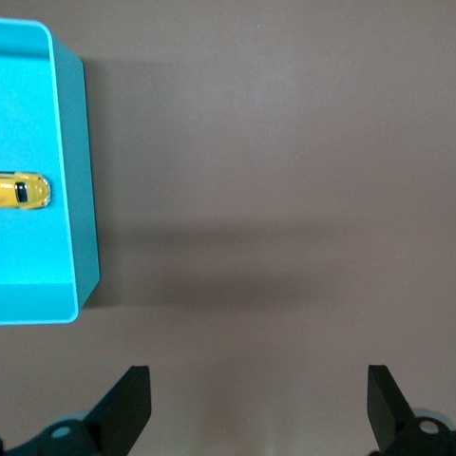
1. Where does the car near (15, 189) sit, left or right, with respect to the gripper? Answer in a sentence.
It's left for the car near (15, 189).
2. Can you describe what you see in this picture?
A small yellow toy car sits in a bright blue bin on a plain grey-brown surface, with my two dark gripper fingers at the bottom of the view.
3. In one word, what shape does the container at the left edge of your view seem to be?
Rectangular
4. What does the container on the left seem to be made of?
It seems to be made of plastic.
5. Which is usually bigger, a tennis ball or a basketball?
A basketball is bigger than a tennis ball.
